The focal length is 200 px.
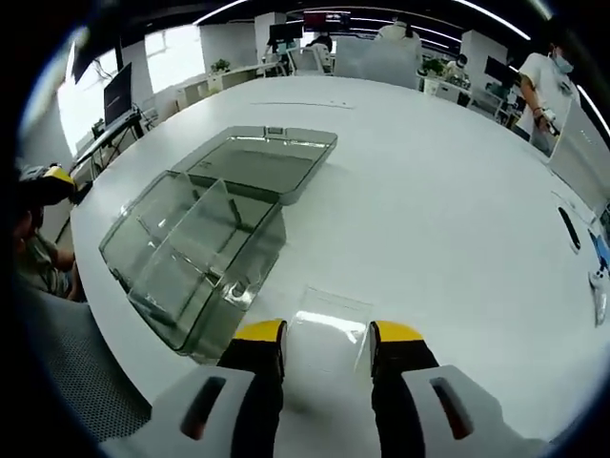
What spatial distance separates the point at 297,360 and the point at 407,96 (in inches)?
32.17

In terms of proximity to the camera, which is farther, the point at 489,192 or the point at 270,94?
the point at 270,94

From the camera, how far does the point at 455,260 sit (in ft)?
0.489

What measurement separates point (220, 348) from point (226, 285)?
5.0 cm

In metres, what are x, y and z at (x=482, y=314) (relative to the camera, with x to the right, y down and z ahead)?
(0.133, 0.067, 0.115)

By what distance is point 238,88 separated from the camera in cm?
74.7

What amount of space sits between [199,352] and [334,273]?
0.106 meters

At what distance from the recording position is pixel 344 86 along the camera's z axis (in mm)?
609

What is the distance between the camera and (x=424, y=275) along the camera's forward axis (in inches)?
5.60

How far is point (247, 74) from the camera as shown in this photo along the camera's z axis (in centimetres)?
303.5

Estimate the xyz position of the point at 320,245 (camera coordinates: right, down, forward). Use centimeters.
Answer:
(0.0, 1.0, 16.3)

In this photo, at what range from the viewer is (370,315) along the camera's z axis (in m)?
0.125

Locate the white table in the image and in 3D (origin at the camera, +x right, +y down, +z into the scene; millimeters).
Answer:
(429, 191), at (126, -48, 207)

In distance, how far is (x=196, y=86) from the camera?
2.820 metres

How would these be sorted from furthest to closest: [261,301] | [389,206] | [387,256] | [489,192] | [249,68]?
[249,68] → [489,192] → [389,206] → [387,256] → [261,301]

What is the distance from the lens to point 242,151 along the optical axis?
0.213 meters

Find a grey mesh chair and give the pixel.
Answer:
[67,372]

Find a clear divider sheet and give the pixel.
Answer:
(329, 316)

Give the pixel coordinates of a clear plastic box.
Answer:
[191,250]

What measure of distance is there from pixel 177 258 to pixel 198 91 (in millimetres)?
4885

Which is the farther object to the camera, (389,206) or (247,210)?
(389,206)
